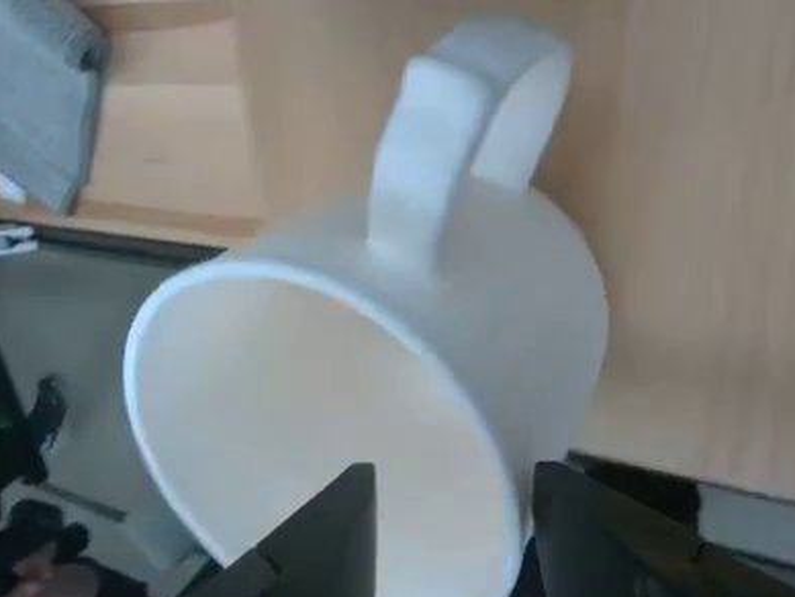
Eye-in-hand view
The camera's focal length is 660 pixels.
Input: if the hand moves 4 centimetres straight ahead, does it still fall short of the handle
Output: No
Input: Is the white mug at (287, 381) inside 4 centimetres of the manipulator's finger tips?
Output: No
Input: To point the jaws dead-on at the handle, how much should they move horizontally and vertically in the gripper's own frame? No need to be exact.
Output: Right 0 centimetres; up 6 centimetres
